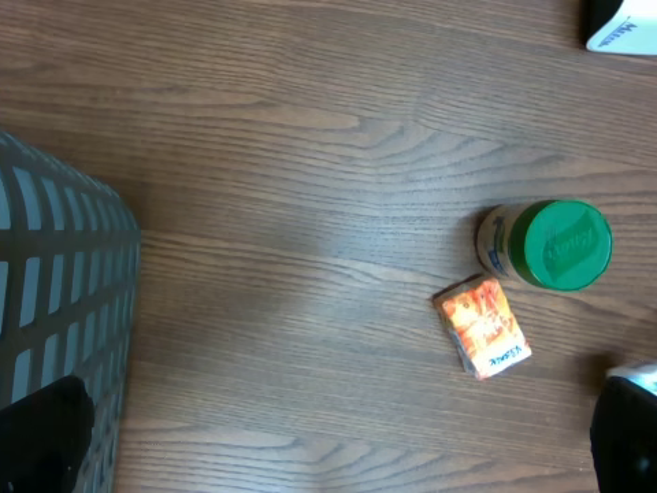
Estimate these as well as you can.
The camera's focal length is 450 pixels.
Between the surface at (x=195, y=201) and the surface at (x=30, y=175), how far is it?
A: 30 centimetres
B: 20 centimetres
B
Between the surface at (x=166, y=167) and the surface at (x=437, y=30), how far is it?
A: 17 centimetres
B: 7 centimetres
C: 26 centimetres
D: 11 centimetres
C
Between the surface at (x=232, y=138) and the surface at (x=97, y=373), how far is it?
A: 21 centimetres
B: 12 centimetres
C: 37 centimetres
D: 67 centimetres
A
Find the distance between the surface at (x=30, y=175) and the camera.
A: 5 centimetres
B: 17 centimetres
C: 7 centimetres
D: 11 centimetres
B
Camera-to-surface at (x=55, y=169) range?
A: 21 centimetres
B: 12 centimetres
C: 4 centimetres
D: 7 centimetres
A
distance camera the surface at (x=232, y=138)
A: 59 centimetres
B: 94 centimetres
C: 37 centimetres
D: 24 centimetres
C
